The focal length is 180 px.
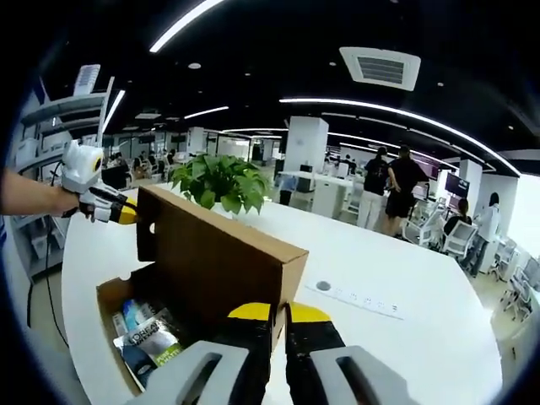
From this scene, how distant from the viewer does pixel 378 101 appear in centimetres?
274.1

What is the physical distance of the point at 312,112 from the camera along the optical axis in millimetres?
4737

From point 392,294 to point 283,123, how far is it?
5.88 meters

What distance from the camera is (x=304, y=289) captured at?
423mm

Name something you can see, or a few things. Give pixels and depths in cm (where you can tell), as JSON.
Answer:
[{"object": "flush socket strip", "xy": [359, 297], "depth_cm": 40.1}, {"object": "brown cardboard shoe box", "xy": [115, 299]}, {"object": "table", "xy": [405, 337], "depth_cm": 25.3}, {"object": "potted green plant", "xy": [219, 181], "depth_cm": 56.0}]

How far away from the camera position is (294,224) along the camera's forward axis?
0.85m

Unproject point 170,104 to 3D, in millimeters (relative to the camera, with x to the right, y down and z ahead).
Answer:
(-3109, -3300, 3690)

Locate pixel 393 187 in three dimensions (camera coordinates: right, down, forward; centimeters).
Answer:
(172.4, -44.7, 221.4)

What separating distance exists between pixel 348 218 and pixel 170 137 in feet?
20.24

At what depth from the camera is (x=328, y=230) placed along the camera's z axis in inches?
32.49

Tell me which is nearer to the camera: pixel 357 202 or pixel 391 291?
pixel 391 291

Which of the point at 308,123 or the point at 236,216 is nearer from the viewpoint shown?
the point at 236,216

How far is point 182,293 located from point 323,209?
306.2 centimetres

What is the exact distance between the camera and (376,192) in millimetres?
2389

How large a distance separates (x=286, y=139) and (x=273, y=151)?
56.7 cm

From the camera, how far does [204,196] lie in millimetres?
508

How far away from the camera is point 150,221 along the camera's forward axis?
0.879 feet

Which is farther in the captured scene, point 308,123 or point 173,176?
point 308,123
